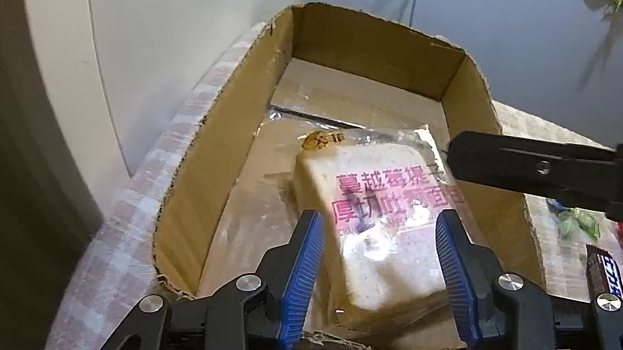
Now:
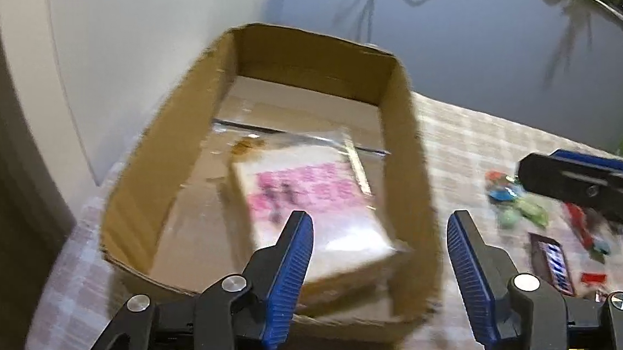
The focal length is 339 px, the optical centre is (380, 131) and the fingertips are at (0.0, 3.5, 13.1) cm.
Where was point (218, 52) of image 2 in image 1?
[277, 30]
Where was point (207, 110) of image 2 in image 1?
[263, 94]
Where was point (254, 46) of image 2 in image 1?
[313, 27]
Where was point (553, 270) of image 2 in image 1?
[610, 284]
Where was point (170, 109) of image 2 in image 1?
[230, 92]
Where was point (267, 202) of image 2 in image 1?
[351, 210]
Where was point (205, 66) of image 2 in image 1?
[265, 44]
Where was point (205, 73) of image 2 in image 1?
[264, 52]
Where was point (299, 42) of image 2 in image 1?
[364, 27]
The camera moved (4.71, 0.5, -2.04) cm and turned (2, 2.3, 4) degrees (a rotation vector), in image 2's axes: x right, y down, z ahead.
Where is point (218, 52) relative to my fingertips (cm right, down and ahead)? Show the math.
Same point in image 1: (277, 30)
Lens distortion: too large to triangulate
Estimated depth: about 26.9 cm
Right of the camera: about -14.3 cm
Down from the camera: about -7.0 cm
Offset = (right, down, depth) - fingertips = (-14.3, -7.0, 26.9) - (0.0, 3.5, 13.1) = (-14.3, -10.5, 13.8) cm
Between the fingers? no
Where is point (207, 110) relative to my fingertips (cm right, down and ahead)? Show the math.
Same point in image 1: (263, 94)
Lens distortion: too large to triangulate
Estimated depth: about 25.4 cm
Right of the camera: about -14.4 cm
Down from the camera: about -1.8 cm
Offset = (right, down, depth) - fingertips = (-14.4, -1.8, 25.4) - (0.0, 3.5, 13.1) = (-14.4, -5.3, 12.3) cm
Between the fingers? no
